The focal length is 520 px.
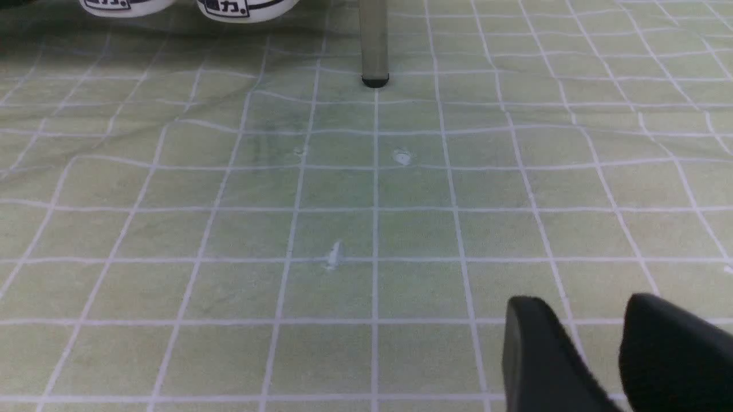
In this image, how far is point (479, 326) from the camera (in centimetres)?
24.8

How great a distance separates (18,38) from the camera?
0.502m

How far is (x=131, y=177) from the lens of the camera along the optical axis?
33.2 cm

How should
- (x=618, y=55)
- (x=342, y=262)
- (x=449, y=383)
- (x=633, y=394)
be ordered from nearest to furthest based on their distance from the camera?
(x=633, y=394) < (x=449, y=383) < (x=342, y=262) < (x=618, y=55)

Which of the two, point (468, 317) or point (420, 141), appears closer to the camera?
point (468, 317)

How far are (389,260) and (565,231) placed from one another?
0.330 feet

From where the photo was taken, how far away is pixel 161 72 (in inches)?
17.04

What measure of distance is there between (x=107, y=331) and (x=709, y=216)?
32.7 centimetres

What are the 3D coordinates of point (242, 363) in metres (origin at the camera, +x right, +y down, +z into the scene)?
(-0.057, 0.070, 0.238)

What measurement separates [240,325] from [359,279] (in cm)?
6.4

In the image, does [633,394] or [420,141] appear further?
[420,141]

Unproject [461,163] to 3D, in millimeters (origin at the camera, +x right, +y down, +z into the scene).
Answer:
(62, -30, 336)

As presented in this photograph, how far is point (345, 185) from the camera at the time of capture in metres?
0.324

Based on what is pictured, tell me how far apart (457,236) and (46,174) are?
0.866 ft

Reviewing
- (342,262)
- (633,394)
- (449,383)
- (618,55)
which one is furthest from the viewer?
(618,55)

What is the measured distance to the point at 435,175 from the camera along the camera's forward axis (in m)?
0.328

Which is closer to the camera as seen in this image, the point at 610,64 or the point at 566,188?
the point at 566,188

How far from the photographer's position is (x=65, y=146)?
1.176 feet

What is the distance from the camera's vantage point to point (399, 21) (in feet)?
1.638

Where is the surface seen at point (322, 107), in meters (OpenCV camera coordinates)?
(-0.033, -0.076, 0.386)

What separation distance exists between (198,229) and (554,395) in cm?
25.9

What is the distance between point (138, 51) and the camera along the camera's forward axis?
46.3 centimetres

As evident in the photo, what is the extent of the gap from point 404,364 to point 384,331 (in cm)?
2.0
